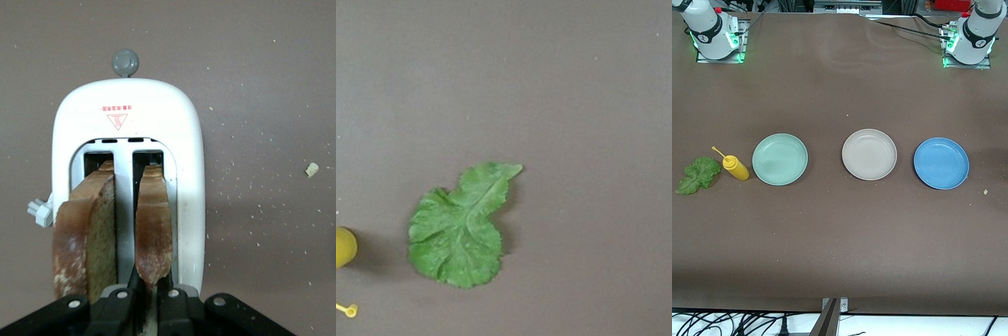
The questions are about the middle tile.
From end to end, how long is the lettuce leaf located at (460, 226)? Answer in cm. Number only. 14.1
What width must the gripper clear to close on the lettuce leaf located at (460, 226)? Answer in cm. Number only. 10.0
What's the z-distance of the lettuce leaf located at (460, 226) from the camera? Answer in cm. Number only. 59.6
